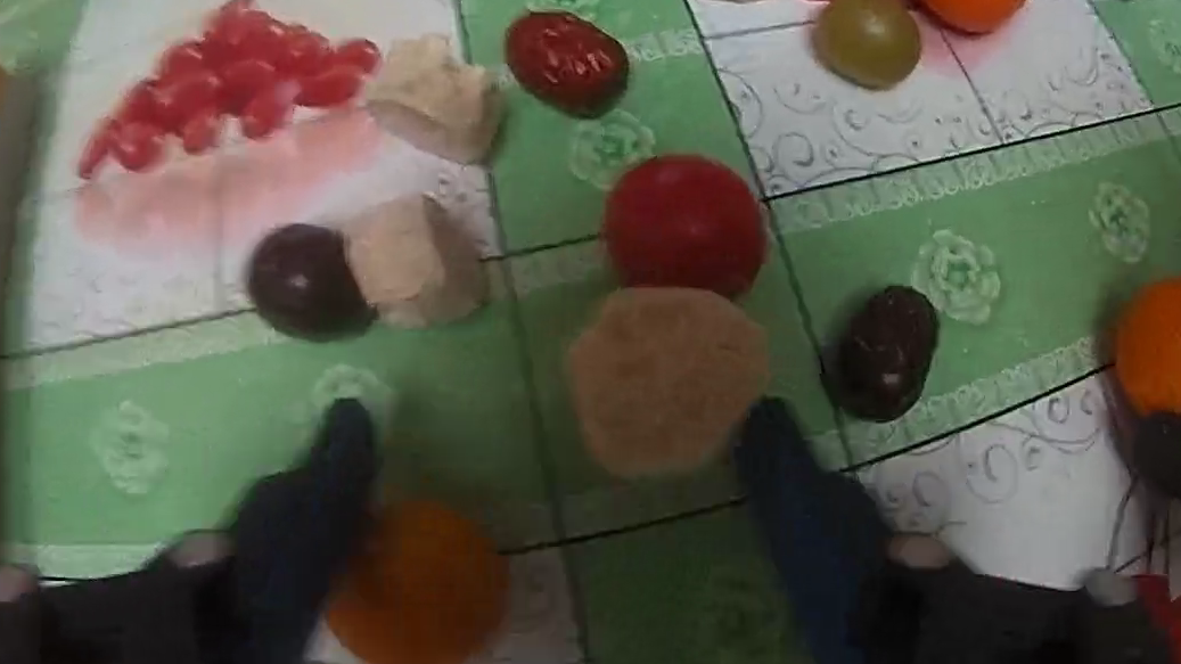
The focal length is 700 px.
Q: Picture a shutter sliding up over the image from the bottom. Which gets covered first: the pale round chunk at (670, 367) or the red tomato at (682, 222)?
A: the pale round chunk
Q: After mirroring the image top-to-bottom, which would appear higher, the pale round chunk or the red tomato at (682, 222)?
A: the pale round chunk
